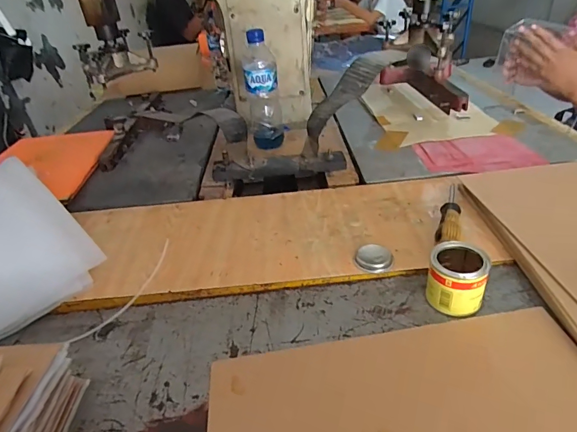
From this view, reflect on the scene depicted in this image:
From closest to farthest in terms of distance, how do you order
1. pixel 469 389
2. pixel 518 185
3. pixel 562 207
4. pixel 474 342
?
pixel 469 389 → pixel 474 342 → pixel 562 207 → pixel 518 185

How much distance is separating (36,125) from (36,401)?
1.782 metres

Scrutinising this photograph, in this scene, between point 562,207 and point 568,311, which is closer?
point 568,311

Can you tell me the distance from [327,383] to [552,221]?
0.361 m

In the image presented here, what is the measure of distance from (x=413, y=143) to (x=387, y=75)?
256mm

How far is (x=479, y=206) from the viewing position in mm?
549

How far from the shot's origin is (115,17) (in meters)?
0.905

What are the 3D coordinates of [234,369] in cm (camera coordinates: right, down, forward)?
(-5.3, 15.1, 38.4)

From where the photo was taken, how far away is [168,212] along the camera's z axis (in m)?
0.633

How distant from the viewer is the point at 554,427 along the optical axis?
30.3 centimetres

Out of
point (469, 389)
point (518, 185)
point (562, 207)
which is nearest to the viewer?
point (469, 389)

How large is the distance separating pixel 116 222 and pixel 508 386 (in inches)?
22.22

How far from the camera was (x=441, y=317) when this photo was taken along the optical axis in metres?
0.407

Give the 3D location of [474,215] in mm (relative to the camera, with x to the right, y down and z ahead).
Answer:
(258, -1, 541)

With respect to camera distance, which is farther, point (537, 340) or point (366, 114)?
point (366, 114)

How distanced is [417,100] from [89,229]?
80.5 centimetres

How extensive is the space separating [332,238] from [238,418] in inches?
10.45

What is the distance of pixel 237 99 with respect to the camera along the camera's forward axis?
91.4cm

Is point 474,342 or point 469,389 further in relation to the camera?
point 474,342

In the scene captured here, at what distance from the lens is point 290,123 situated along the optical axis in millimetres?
941

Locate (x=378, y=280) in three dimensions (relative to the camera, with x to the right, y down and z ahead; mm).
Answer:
(108, 77, 466)

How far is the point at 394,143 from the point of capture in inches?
30.81

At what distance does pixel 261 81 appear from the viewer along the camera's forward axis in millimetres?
737
